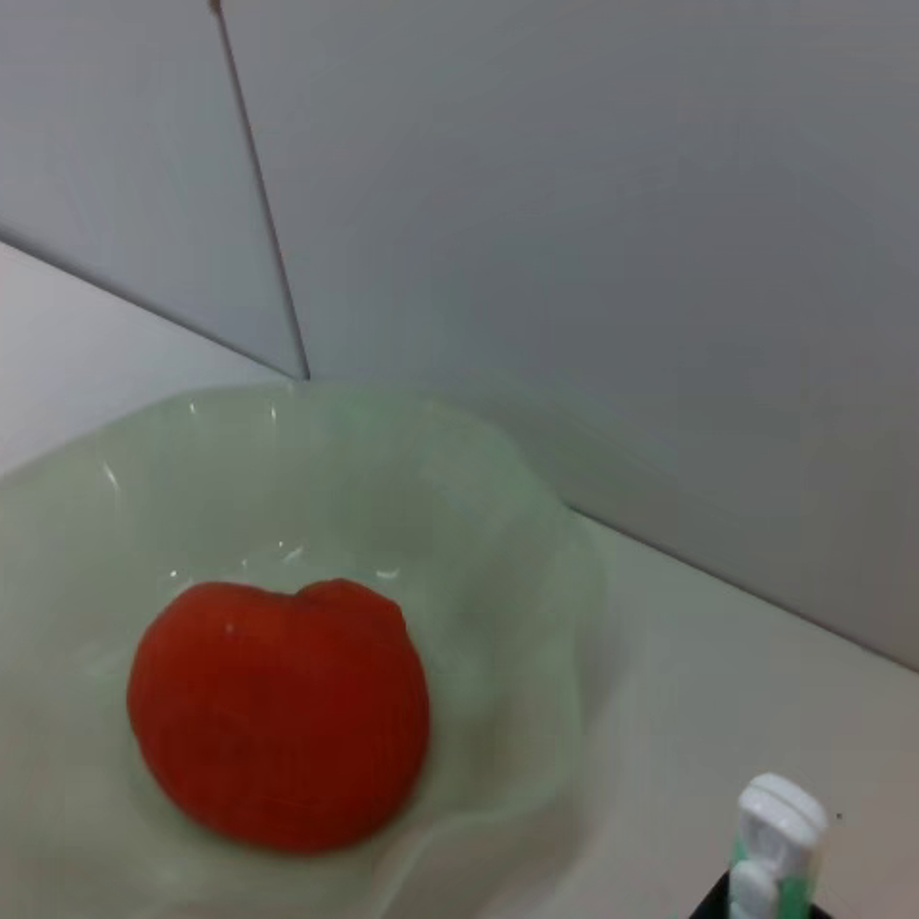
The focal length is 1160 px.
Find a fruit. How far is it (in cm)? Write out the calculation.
Position in the image: (278, 711)
Edges: (131, 720), (429, 716)
Size in the image = √((429 − 131)² + (720 − 716)²) = 298 px
Real size ≈ 8.6 cm
Distance = focal length × real size ÷ size in the image = 1160 × 8.6 ÷ 298 = 33.5 cm
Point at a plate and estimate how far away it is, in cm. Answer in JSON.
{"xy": [519, 556], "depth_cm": 38.5}
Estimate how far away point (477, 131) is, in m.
0.350
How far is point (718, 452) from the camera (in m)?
0.374
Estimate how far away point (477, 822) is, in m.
0.346
